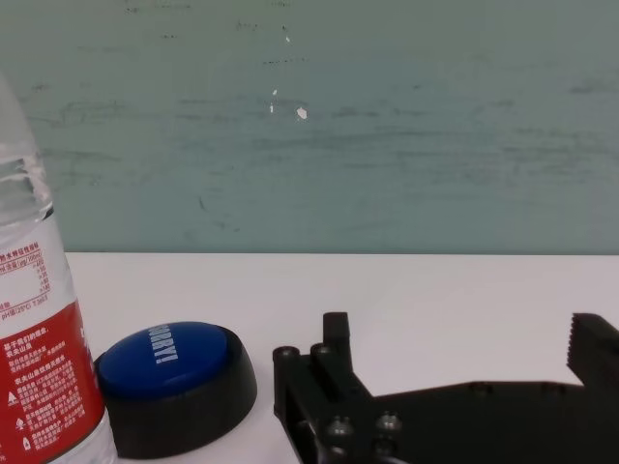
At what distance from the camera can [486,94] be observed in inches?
17.34

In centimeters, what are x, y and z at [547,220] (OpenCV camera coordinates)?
(18.1, -1.5, 46.5)

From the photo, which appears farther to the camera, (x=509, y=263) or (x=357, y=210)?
(x=357, y=210)

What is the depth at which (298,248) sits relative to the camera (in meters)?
0.528

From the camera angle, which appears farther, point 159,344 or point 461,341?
point 461,341

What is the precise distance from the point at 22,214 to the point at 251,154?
1.021ft

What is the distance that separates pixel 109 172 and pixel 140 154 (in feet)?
0.132

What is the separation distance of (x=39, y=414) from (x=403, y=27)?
0.355 m

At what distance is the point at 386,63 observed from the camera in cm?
45.0

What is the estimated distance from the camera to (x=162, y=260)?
54.3 cm

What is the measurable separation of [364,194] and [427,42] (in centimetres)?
13.0

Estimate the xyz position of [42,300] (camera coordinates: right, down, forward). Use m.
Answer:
(-0.100, 0.022, 0.214)

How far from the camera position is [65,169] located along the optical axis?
0.564 m

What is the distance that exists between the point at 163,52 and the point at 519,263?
0.338 meters

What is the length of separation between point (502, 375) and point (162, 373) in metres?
0.178

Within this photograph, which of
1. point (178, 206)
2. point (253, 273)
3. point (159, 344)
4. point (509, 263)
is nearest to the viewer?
point (159, 344)

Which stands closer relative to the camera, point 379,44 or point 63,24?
point 379,44

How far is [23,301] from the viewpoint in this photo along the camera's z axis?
0.208m

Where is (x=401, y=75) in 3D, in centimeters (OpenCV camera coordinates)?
(6.4, -12.6, 45.1)

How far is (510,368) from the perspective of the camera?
324 millimetres

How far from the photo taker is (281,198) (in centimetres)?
51.4

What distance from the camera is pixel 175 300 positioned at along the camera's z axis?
45.5 cm

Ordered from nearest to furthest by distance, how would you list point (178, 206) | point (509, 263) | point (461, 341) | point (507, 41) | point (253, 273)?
point (461, 341)
point (507, 41)
point (509, 263)
point (253, 273)
point (178, 206)
